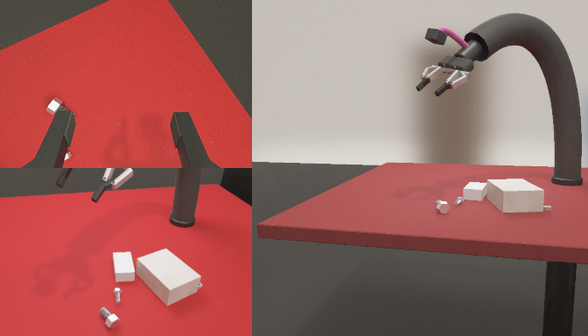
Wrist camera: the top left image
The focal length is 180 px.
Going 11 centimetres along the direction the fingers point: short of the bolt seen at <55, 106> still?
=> yes
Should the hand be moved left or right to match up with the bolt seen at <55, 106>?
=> left
